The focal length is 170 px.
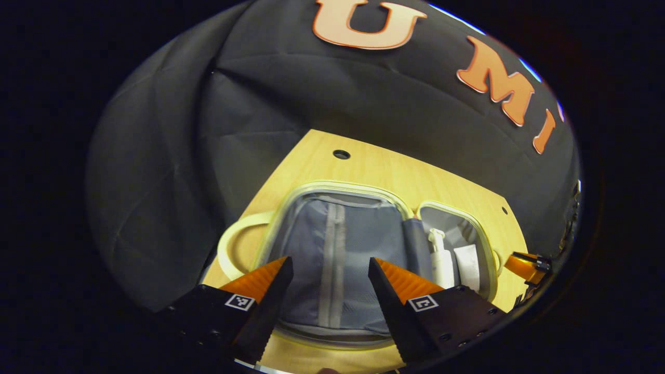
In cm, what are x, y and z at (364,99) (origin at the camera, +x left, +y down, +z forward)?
(-9.9, -30.6, 41.9)

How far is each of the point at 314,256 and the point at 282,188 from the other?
182 mm

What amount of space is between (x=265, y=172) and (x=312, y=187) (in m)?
0.407

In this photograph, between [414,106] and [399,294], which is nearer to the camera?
[399,294]

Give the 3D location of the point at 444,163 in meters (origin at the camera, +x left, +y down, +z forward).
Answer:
(-0.449, -0.115, 0.540)

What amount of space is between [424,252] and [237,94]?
693mm

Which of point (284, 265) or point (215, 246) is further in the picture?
point (215, 246)

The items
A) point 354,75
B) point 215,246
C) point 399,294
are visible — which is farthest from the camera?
point 215,246

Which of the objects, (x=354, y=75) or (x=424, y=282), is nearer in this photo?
(x=424, y=282)

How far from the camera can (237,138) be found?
0.496 meters

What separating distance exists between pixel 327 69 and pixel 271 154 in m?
0.385

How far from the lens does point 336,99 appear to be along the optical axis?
1.432 ft

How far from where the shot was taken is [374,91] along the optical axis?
15.25 inches

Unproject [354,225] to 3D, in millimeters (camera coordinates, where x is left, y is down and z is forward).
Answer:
(-35, 66, 254)

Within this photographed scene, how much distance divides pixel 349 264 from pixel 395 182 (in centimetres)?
31.2

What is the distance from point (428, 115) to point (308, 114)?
395 millimetres

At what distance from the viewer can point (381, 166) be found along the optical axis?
483mm

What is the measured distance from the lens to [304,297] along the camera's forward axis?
0.512ft

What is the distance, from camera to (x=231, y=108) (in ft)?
1.409

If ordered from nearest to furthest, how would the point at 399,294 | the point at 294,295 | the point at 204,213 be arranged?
1. the point at 399,294
2. the point at 294,295
3. the point at 204,213

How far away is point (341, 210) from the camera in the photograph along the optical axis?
0.890 feet

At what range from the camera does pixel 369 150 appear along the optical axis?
0.545 meters

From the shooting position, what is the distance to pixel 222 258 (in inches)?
6.73
